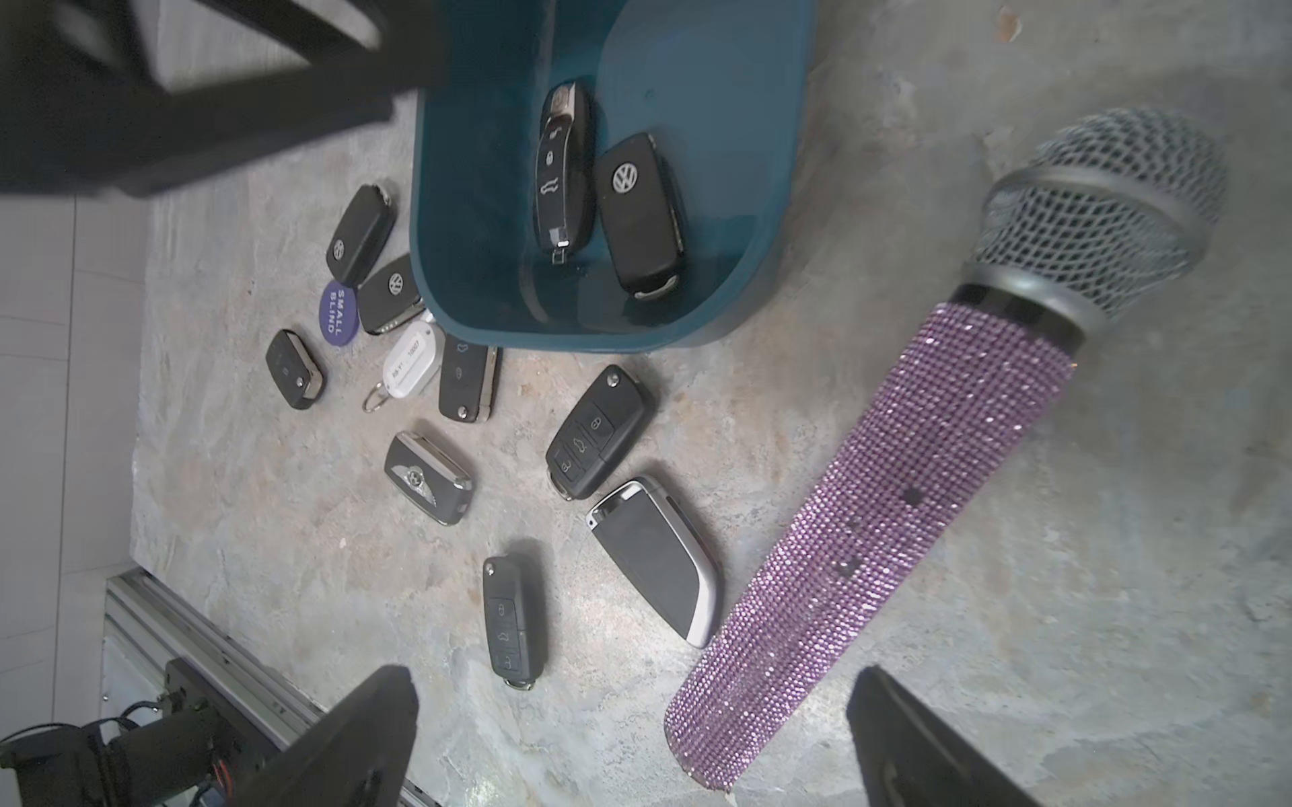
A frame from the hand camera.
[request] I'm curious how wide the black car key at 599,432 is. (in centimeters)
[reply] 3.4cm
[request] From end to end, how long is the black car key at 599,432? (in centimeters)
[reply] 6.8cm
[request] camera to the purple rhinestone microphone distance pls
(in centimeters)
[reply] 11.4cm
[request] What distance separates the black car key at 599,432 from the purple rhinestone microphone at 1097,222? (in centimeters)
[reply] 17.8cm
